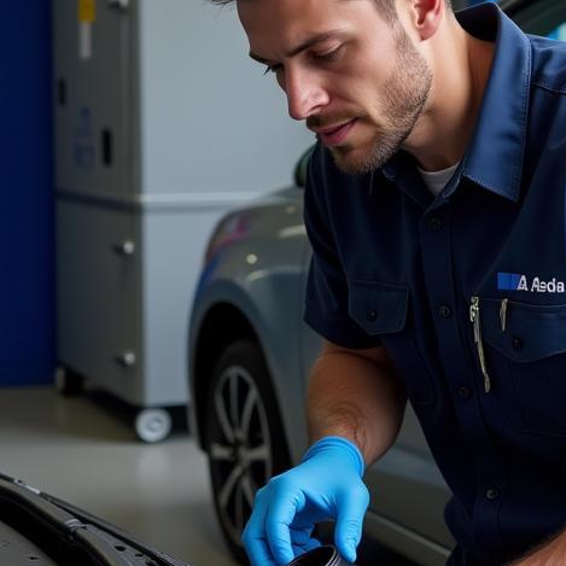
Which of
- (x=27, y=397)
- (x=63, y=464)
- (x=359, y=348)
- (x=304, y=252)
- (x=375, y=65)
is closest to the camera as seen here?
(x=375, y=65)

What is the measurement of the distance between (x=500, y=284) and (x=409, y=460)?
4.99ft

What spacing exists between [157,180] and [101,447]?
3.51 feet

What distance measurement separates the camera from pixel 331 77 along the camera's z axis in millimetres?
1508

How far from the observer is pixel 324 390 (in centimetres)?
188

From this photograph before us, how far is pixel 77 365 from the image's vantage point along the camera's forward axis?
6340mm

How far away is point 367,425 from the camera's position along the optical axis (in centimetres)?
183

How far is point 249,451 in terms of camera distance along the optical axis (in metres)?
3.85

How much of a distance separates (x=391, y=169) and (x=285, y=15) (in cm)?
28

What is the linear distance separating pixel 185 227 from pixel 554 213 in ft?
13.7

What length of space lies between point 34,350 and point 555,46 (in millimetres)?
5375

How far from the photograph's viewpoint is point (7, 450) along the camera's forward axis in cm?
542

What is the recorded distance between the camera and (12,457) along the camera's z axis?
5.30 metres

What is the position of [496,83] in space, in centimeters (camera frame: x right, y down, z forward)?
(23, -22, 156)

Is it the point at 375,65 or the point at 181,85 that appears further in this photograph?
the point at 181,85

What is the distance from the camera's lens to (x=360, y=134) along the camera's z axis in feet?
5.03

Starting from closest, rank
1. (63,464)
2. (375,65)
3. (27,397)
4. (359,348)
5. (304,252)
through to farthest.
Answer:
(375,65) → (359,348) → (304,252) → (63,464) → (27,397)

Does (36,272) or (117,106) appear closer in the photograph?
(117,106)

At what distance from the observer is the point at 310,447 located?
1753 mm

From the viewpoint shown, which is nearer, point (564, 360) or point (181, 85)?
point (564, 360)

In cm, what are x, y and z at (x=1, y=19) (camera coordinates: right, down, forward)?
(-131, -123, 653)

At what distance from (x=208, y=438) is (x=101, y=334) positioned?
79.0 inches

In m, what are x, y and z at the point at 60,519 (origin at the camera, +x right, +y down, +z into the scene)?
(-0.25, 0.27, 1.60)
